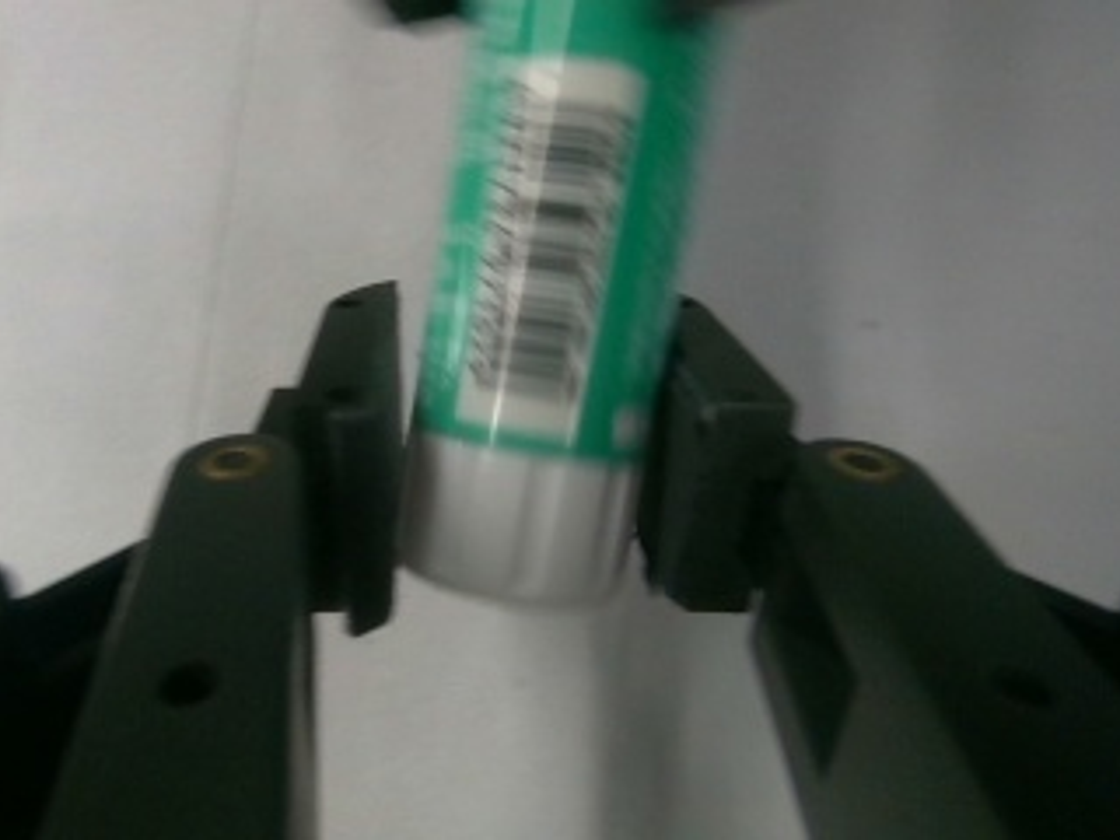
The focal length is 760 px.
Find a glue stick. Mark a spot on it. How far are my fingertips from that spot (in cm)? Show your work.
Where the fingertips would meet: at (488, 387), depth ≈ 10.8 cm
Glue stick: at (586, 78), depth ≈ 7.4 cm
Forward = object depth − fingertip depth = 7.4 − 10.8 = -3.4 cm
Right of the fingertips ≈ 0.8 cm
Down from the fingertips ≈ -2.9 cm
Total distance = √(forward² + right² + down²) = √((-3.4)² + 0.8² + (-2.9)²) = 4.5 cm
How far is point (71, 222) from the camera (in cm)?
18.9
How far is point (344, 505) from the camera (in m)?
0.082
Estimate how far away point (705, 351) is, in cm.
8.8
